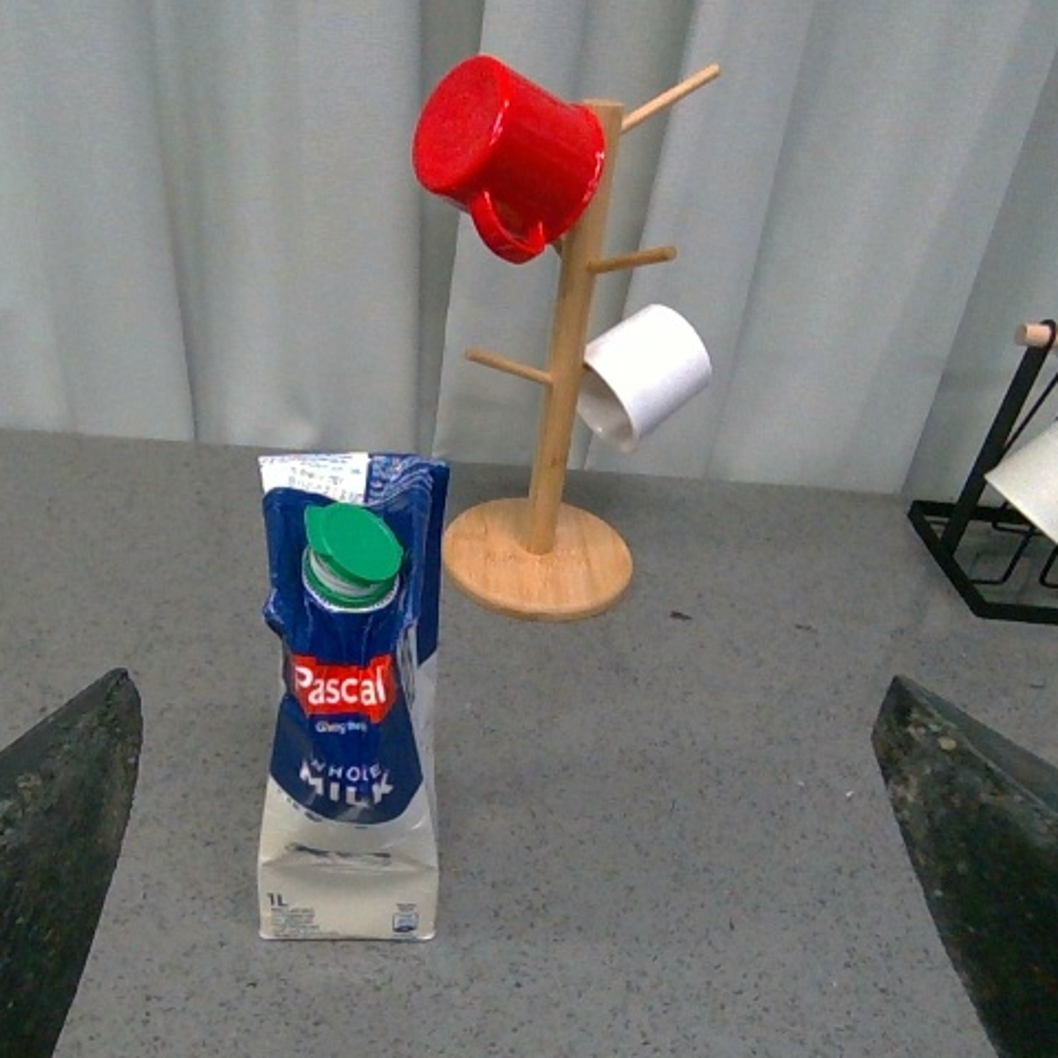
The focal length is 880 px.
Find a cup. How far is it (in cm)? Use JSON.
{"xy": [512, 153], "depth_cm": 40.2}
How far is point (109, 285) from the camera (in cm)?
66.0
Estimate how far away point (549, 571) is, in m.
0.581
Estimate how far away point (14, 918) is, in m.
0.074
